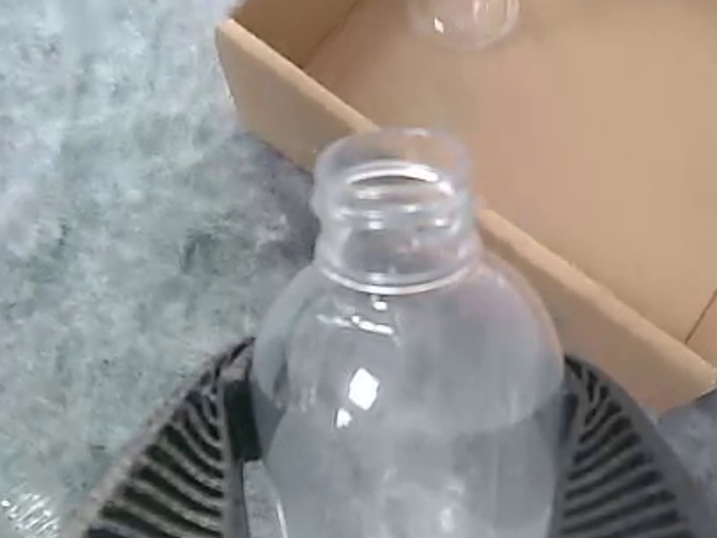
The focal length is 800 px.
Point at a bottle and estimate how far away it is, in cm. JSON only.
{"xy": [407, 363], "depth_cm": 10.9}
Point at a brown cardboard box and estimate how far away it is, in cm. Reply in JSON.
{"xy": [703, 68], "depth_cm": 28.6}
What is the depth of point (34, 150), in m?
0.254
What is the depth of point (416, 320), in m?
0.111
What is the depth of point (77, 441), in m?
0.224
